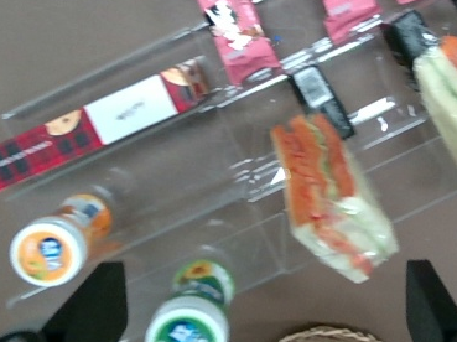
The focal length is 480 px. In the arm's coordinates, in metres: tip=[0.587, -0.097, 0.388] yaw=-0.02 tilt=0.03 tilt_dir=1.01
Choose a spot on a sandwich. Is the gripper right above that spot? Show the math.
Sandwich: pixel (332, 197)
Going straight down, the gripper lands at: (285, 139)
Error right in the picture ~ 0.032 m
Error up in the picture ~ -0.025 m
Picture right, in the arm's axes = (cos(yaw), sin(yaw)) = (cos(-0.02), sin(-0.02)) = (1.000, -0.020)
Picture up, in the arm's axes = (-sin(yaw), cos(yaw)) = (0.020, 1.000)
Move = error right * picture right + error up * picture up = 0.032 * (1.000, -0.020) + (-0.025) * (0.020, 1.000) = (0.032, -0.026) m
Goal = tip + move = (0.587, -0.097) + (0.032, -0.026) = (0.619, -0.123) m
Distance to move = sqrt(0.032**2 + (-0.026)**2) = 0.041 m
Lined up (within 0.02 m)? 0.041 >= 0.02, so no
